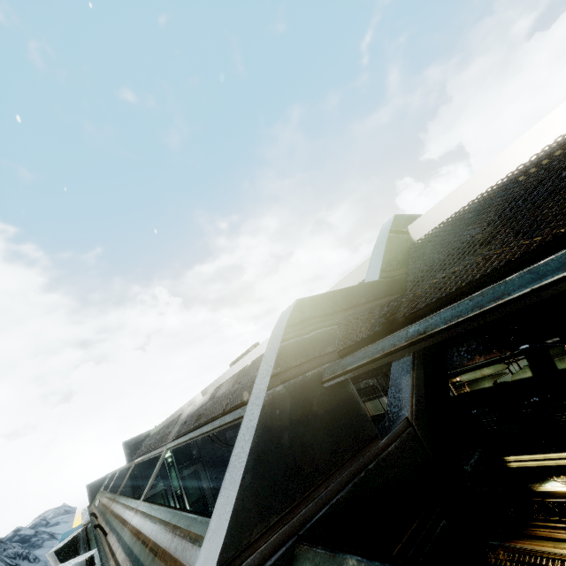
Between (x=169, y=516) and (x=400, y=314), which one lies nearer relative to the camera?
(x=400, y=314)

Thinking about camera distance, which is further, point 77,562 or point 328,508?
point 77,562

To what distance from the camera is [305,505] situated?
108 centimetres

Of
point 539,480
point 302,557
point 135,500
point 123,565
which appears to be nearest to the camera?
point 302,557

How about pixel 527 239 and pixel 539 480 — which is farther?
pixel 539 480

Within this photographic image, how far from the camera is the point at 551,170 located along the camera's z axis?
5.76 feet

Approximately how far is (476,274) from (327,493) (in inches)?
58.9

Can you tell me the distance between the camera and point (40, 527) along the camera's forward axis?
172 feet

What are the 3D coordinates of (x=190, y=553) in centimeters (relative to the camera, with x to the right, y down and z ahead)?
(-55, 159, 167)

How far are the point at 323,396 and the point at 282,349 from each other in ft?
0.98

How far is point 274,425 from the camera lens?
1180 millimetres

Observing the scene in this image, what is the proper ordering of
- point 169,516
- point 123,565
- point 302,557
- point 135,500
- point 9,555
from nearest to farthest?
point 302,557 → point 169,516 → point 123,565 → point 135,500 → point 9,555

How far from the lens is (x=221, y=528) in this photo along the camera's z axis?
0.96 metres

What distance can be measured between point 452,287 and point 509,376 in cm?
727

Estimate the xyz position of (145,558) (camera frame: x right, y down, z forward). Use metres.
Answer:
(-1.13, 2.26, 2.32)

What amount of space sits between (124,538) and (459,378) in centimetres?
805

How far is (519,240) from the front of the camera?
1637mm

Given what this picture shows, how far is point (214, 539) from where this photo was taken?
3.15 feet

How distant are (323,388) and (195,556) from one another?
1.26m

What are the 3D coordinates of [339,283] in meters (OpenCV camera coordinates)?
(0.75, 0.01, 3.77)

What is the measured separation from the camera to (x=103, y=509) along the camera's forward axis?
7035mm

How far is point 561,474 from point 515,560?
6.10 feet

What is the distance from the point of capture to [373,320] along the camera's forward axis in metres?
2.48
